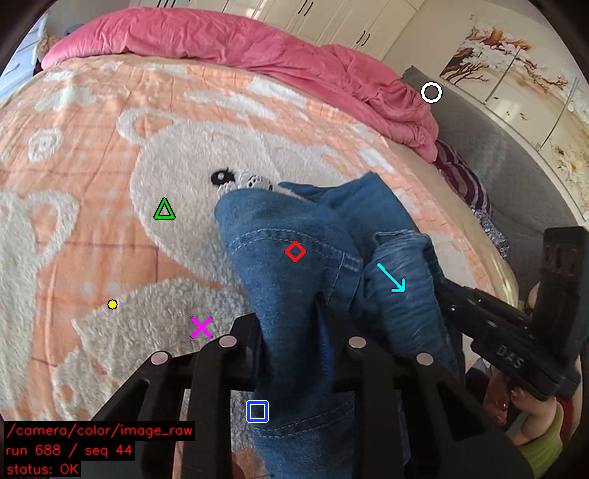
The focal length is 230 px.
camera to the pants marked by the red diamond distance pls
4.6 inches.
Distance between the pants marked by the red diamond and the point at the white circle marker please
Roughly 84.3 inches in a straight line.
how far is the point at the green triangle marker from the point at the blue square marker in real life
Roughly 6.0 inches.
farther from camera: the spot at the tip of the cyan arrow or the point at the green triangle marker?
The point at the green triangle marker, by depth.
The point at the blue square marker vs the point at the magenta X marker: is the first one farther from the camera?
No
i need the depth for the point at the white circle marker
Around 52.5 inches.
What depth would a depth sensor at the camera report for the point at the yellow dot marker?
The point at the yellow dot marker sits about 3.8 inches away.
